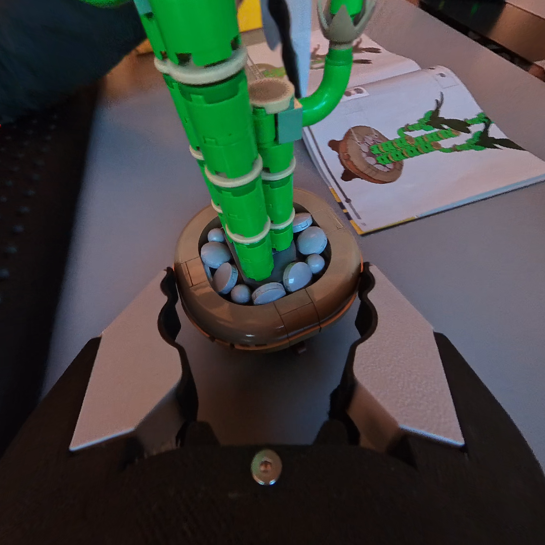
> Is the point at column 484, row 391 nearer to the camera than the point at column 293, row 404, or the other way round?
The closer one is the point at column 484, row 391.
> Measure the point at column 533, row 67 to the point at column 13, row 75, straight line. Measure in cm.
Around 55.8 cm, point to point.
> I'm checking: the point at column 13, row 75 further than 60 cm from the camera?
Nope
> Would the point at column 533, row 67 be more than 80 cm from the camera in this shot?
Nope
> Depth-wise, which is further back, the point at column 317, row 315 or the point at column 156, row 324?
Probably the point at column 317, row 315.
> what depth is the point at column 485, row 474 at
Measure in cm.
The point at column 485, row 474 sits about 5.1 cm away.
